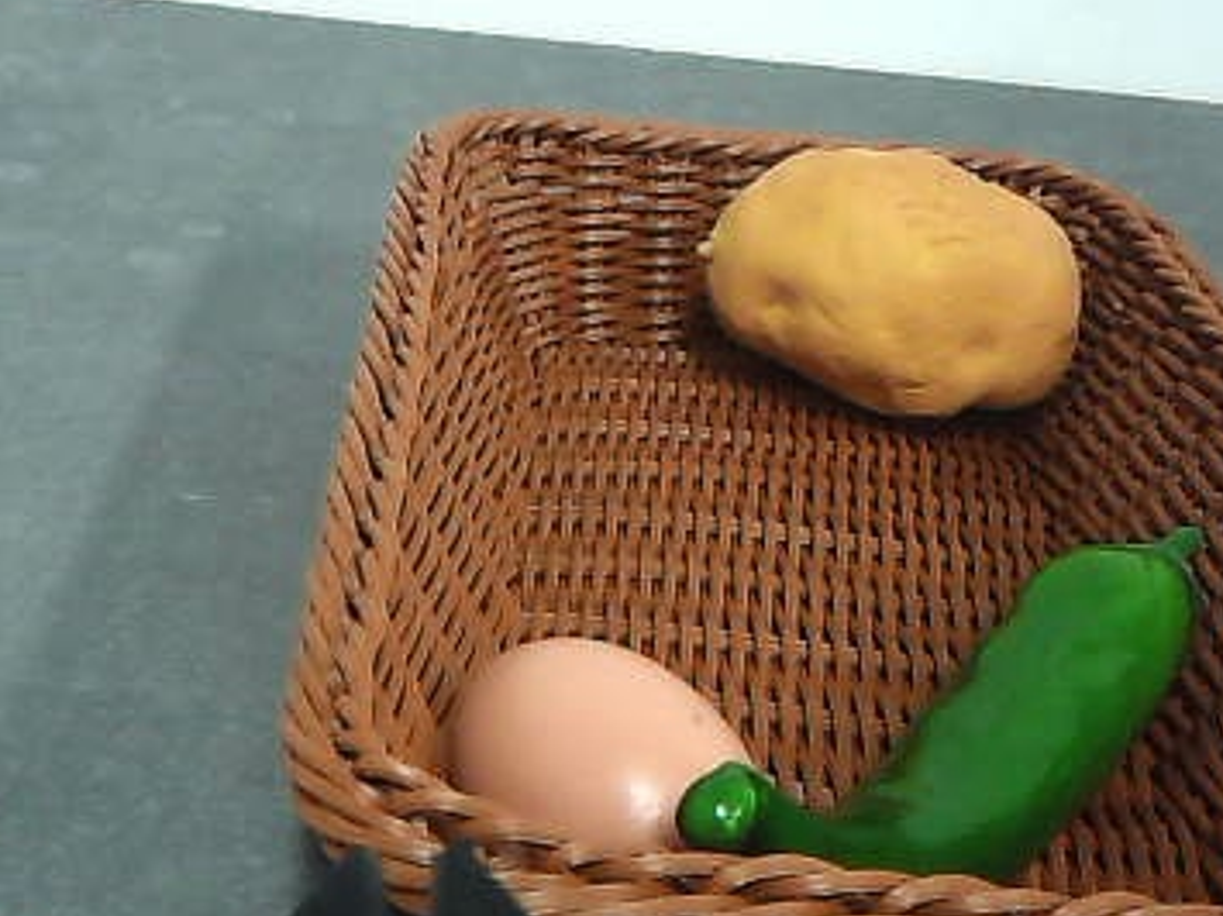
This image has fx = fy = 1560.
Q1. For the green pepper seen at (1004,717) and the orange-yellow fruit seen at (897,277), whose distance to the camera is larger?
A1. The orange-yellow fruit

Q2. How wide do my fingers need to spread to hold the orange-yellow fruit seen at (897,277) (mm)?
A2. 63 millimeters

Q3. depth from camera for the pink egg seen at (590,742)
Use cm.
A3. 24.8 centimeters

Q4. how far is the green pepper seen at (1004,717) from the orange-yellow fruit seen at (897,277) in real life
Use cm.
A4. 13.5 centimeters

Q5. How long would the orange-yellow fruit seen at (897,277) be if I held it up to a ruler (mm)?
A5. 91 millimeters

